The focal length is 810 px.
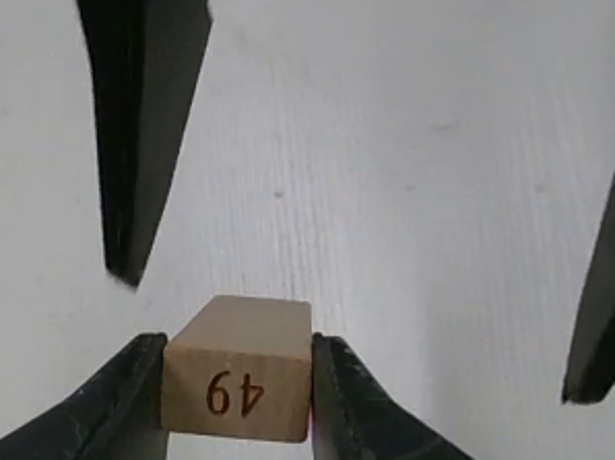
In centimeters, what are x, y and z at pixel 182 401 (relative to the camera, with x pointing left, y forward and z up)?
(1.7, 10.7, -2.3)

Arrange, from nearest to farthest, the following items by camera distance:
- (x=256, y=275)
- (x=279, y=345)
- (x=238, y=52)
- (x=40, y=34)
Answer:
(x=279, y=345) < (x=256, y=275) < (x=238, y=52) < (x=40, y=34)

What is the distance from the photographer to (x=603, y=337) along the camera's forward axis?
145 mm

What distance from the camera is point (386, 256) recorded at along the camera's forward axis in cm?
38.1

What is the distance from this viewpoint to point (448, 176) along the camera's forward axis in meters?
0.388

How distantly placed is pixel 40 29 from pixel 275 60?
14.4 cm

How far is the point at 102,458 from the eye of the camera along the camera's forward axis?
8.8cm

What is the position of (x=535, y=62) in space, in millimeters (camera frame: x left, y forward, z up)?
(-109, 398, 80)

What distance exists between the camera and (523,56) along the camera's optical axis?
401 mm

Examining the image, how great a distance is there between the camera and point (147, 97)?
5.63 inches

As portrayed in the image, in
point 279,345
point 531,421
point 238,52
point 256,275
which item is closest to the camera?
point 279,345

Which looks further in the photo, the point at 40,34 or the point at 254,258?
the point at 40,34

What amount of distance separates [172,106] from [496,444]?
245mm

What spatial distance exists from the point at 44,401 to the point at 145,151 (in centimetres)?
27.9

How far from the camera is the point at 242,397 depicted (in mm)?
131

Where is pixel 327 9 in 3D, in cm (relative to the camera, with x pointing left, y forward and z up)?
(-1.0, 42.9, 11.5)

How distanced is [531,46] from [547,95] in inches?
1.09

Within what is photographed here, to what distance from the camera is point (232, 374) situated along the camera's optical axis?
0.130m

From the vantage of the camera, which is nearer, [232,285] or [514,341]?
[514,341]

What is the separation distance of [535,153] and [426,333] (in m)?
0.099

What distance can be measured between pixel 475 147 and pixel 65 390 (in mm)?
231

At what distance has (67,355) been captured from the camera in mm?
395

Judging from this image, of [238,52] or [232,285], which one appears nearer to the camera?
[232,285]
